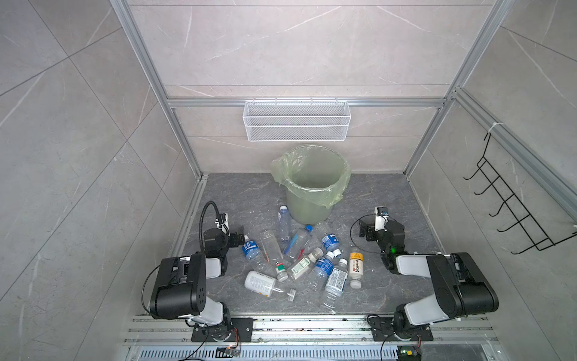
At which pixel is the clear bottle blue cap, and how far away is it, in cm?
(299, 239), 95.7 cm
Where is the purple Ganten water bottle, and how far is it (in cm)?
(284, 218), 102.8 cm
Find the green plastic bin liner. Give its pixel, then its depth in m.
(318, 173), 1.045 m
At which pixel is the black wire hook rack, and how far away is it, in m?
(493, 179), 0.739 m
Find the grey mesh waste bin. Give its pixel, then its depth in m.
(306, 211), 0.872 m
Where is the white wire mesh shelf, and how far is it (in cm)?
(294, 124), 95.3 cm
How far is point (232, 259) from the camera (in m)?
0.919
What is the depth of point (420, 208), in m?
1.143
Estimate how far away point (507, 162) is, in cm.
70.1
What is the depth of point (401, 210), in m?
1.078
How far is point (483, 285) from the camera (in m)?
0.464
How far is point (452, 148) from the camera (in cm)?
94.6
